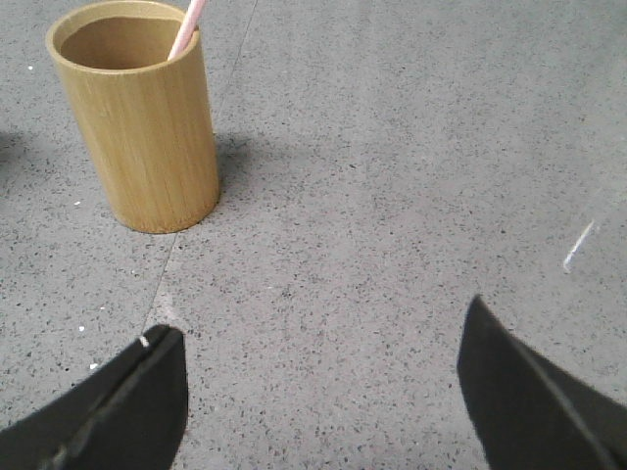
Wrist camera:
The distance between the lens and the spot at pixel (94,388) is 8 cm.
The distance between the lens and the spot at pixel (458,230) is 36 cm.
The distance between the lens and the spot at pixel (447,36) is 55 cm.
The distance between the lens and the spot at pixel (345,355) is 29 cm.
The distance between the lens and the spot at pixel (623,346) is 31 cm.
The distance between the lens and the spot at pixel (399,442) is 26 cm.
